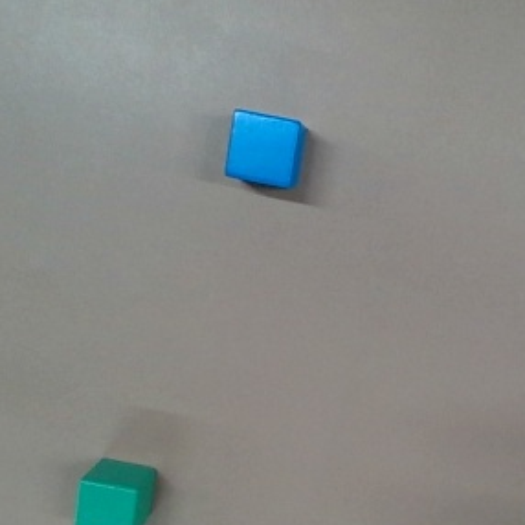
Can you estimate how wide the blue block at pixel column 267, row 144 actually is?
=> 2.1 inches.
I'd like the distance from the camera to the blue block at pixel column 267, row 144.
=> 20.8 inches.
